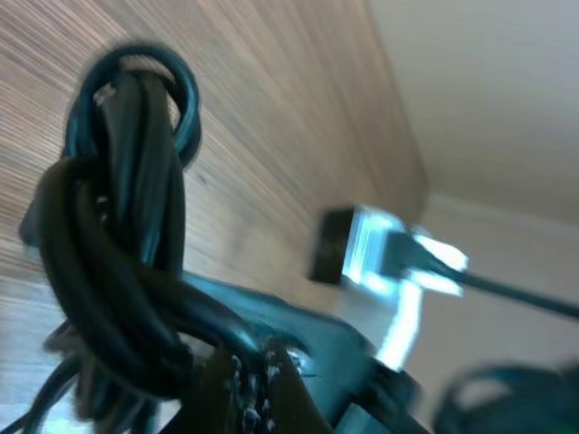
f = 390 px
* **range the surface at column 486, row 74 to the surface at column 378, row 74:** 13 centimetres.
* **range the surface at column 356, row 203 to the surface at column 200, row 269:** 30 centimetres.
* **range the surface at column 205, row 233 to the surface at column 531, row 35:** 39 centimetres.
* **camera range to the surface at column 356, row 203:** 57 centimetres.
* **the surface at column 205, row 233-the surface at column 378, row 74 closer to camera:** The surface at column 205, row 233.
